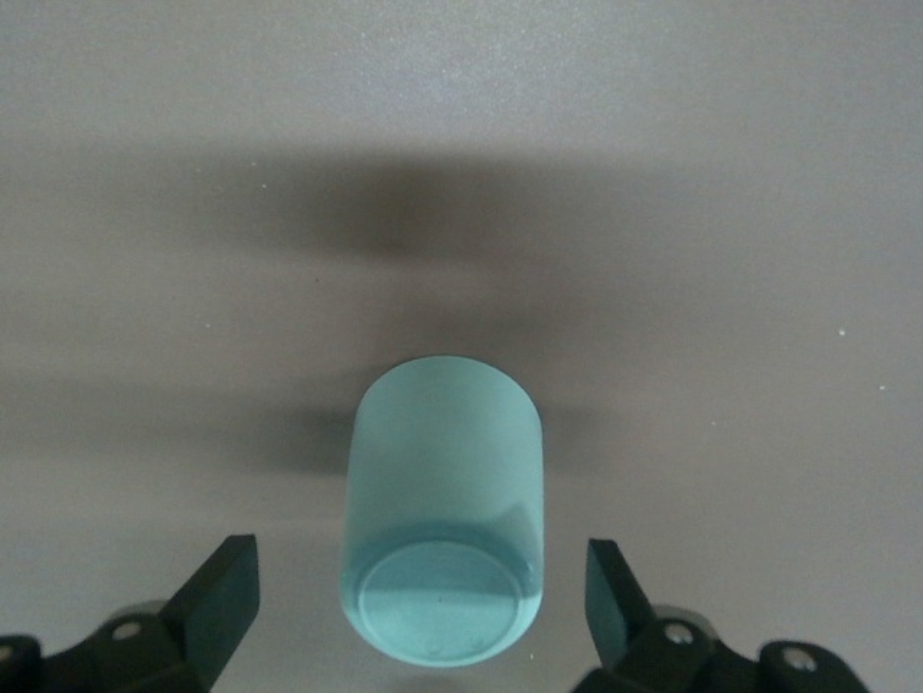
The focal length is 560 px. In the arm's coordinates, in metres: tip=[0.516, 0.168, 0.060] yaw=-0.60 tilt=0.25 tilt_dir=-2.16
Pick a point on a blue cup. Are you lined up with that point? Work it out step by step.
Blue cup: pixel (443, 552)
Spot straight below the gripper: (428, 552)
Gap right in the picture ~ 0.005 m
Gap up in the picture ~ 0.016 m
Picture right, in the arm's axes = (cos(yaw), sin(yaw)) = (cos(-0.60), sin(-0.60)) = (0.825, -0.565)
Picture up, in the arm's axes = (-sin(yaw), cos(yaw)) = (0.565, 0.825)
Move = gap right * picture right + gap up * picture up = 0.005 * (0.825, -0.565) + 0.016 * (0.565, 0.825) = (0.013, 0.010) m
Goal = tip + move = (0.516, 0.168) + (0.013, 0.010) = (0.529, 0.178) m
Length of the move = sqrt(0.013**2 + 0.010**2) = 0.016 m
Lined up (within 0.02 m)? 0.016 < 0.02, so yes
